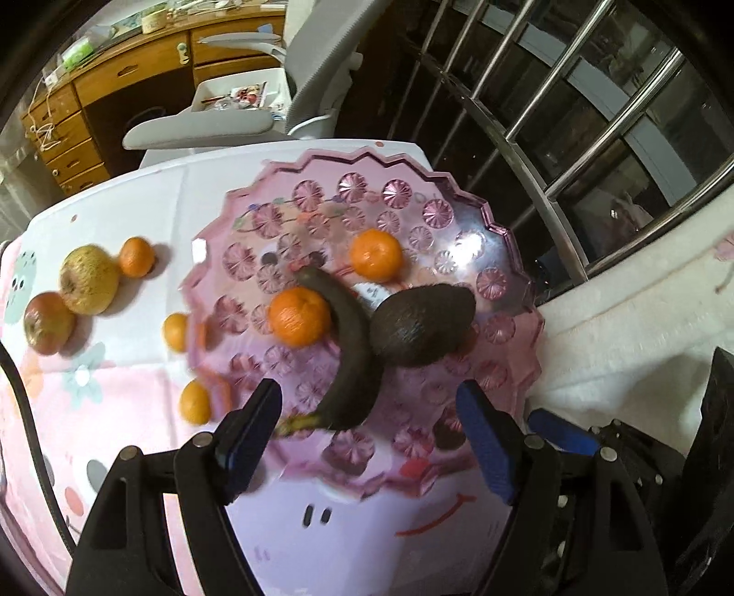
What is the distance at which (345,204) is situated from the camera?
0.807 ft

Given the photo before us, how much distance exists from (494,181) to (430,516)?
45.7cm

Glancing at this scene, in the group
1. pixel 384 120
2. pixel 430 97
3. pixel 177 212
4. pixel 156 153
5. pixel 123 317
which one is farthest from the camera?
pixel 384 120

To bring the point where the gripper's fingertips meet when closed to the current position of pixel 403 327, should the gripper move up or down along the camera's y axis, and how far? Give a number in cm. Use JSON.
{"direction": "up", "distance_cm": 2.4}

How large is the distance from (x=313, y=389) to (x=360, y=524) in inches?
4.98

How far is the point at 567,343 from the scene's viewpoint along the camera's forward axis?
0.185 meters

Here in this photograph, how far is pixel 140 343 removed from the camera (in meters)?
0.193

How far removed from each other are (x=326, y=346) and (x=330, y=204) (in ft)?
0.413

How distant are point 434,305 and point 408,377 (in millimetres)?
76

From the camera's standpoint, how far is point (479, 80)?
32.4 cm

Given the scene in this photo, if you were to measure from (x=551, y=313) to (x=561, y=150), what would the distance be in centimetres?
23.8

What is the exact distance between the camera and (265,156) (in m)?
0.291

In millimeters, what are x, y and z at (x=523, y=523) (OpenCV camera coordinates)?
(35, 47, 41)

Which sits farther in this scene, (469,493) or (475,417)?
(469,493)

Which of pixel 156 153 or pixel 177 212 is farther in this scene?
pixel 156 153

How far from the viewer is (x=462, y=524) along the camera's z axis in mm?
199

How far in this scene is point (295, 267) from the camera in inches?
9.25

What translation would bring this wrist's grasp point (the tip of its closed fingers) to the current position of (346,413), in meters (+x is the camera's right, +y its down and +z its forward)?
(-0.012, 0.031, 0.042)

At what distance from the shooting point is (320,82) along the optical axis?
33.2cm

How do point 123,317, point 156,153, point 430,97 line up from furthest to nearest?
1. point 430,97
2. point 156,153
3. point 123,317

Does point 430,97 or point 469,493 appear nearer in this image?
point 469,493

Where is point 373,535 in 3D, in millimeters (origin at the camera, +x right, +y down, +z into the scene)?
(7, 191, 184)

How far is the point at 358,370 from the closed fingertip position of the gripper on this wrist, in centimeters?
6.0

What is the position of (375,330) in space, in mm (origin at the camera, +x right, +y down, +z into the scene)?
(7, 13, 192)

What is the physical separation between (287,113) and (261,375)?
1.398 ft

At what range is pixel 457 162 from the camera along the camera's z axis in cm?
45.8

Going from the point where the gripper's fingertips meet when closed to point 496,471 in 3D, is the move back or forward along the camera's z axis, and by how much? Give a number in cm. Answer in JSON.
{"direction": "back", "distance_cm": 6.4}
